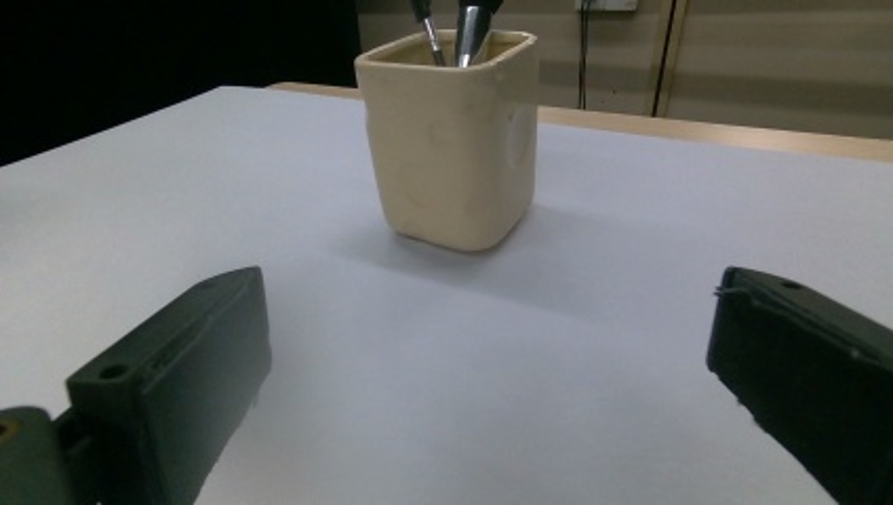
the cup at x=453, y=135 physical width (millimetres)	94
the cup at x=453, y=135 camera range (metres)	0.224
